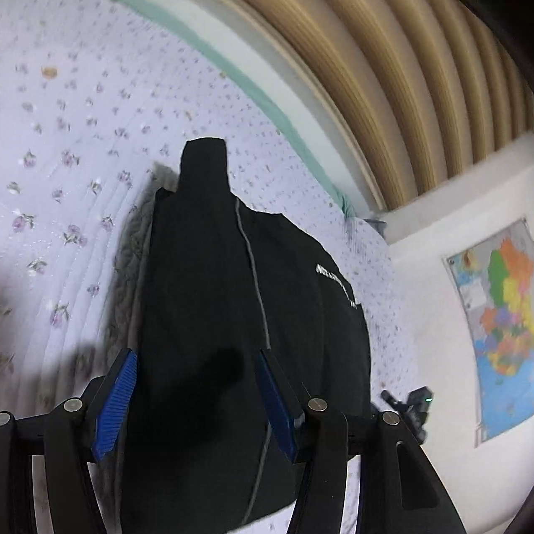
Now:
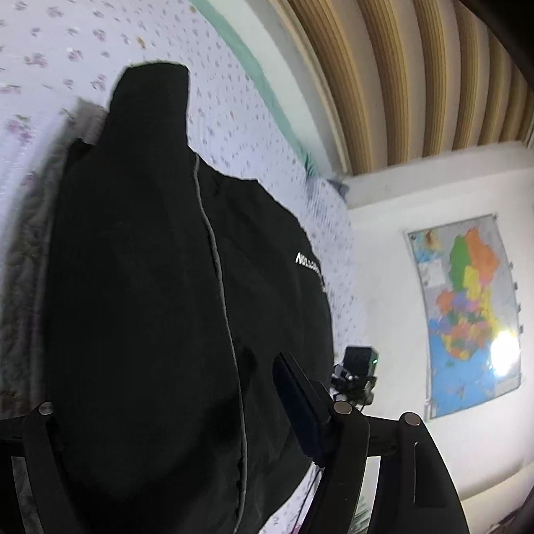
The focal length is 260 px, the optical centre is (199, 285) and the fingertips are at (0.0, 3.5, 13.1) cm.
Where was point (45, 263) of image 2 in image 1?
[144, 259]
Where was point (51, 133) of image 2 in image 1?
[143, 184]
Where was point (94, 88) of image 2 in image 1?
[162, 154]
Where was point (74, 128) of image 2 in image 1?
[155, 181]
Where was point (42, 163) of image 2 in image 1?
[139, 202]
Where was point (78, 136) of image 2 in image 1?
[160, 186]
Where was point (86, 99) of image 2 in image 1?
[159, 162]
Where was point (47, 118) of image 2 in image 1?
[139, 174]
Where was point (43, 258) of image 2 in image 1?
[143, 256]
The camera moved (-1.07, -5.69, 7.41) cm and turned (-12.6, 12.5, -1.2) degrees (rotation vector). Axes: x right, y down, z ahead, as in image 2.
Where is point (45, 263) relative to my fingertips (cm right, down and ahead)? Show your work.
Same point in image 1: (144, 259)
Lens distortion: significant, but it mostly cancels in the depth
Without the rotation = (144, 259) rotated by (12.6, -12.5, 1.2) degrees = (77, 192)
Shift in y = 192 - 263 = -71 px
Pixels from centre = 192 - 285 = -93 px
Depth = (focal length · move down - pixels from centre · move ahead) / shift = (260 · (-5.69) - (-93) · 7.41) / (-71) = (-1479.4 - (-689.13)) / (-71) = -790.27 / (-71) = 11.1 cm
Right of the camera ≈ -7.5 cm
Down from the camera ≈ -1.1 cm
From the fingertips = (right, down, depth) - fingertips = (-7.5, -1.1, 11.1) - (0.0, 3.5, 13.1) = (-7.5, -4.6, -2.0) cm
Between the fingers? no
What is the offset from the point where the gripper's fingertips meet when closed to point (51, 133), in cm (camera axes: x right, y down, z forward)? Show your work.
Same point in image 1: (143, 184)
Lens distortion: too large to triangulate
Depth ≈ 11.9 cm
Right of the camera ≈ -9.0 cm
Down from the camera ≈ -9.2 cm
From the fingertips = (right, down, depth) - fingertips = (-9.0, -9.2, 11.9) - (0.0, 3.5, 13.1) = (-9.0, -12.7, -1.2) cm
Between the fingers? no
